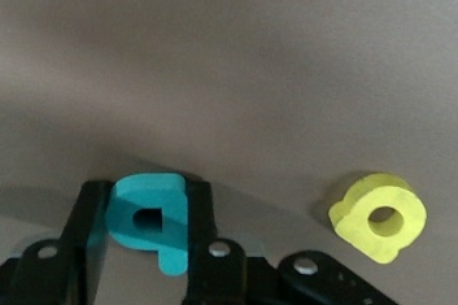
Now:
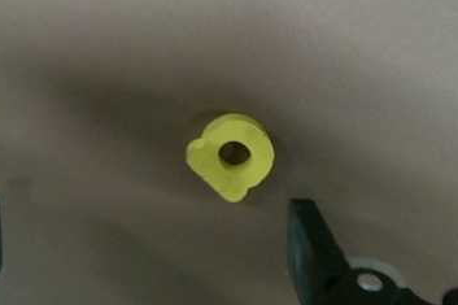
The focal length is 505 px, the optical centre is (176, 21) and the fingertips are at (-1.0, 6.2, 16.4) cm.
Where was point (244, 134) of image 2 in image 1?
[394, 198]
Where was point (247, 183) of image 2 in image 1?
[398, 245]
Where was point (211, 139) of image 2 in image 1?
[359, 207]
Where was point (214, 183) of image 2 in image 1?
[364, 248]
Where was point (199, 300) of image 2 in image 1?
out of view
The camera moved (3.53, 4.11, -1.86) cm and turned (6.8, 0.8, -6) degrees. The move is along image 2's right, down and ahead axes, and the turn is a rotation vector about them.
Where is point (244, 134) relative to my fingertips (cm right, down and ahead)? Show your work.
In image 1: (394, 198)
Lens distortion: small
Corrected for the turn = (394, 198) rotated by (-6.8, -0.8, 6) degrees = (373, 290)
Disparity in y = 290 - 134 = 156 px
Pixels from centre = 290 - 21 = 269 px
Depth = (focal length × move down - pixels from centre × move ahead) / disparity = (505 × 4.11 - 269 × (-1.86)) / 156 = (2075.55 - (-500.34)) / 156 = 2575.89 / 156 = 16.5 cm
Right of the camera = (x - centre x) × depth / focal length = (244 - 176) × 16.5 / 505 = 2.2 cm
Down from the camera = (y - centre y) × depth / focal length = (134 - 21) × 16.5 / 505 = 3.7 cm
From the fingertips = (right, down, depth) - fingertips = (2.2, 3.7, 16.5) - (-1.0, 6.2, 16.4) = (3.2, -2.5, 0.1) cm
Would the fingertips close on that exact spot? no
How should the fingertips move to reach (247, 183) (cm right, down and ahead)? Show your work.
In image 1: (398, 245)
Lens distortion: small
Corrected for the turn = (398, 245) rotated by (-6.8, -0.8, 6) degrees = (375, 343)
Disparity in y = 343 - 183 = 160 px
Pixels from centre = 343 - 21 = 322 px
Depth = (focal length × move down - pixels from centre × move ahead) / disparity = (505 × 4.11 - 322 × (-1.86)) / 160 = (2075.55 - (-598.92)) / 160 = 2674.47 / 160 = 16.7 cm
Right of the camera = (x - centre x) × depth / focal length = (247 - 176) × 16.7 / 505 = 2.3 cm
Down from the camera = (y - centre y) × depth / focal length = (183 - 21) × 16.7 / 505 = 5.4 cm
From the fingertips = (right, down, depth) - fingertips = (2.3, 5.4, 16.7) - (-1.0, 6.2, 16.4) = (3.3, -0.8, 0.3) cm
Would the fingertips close on that exact spot? maybe
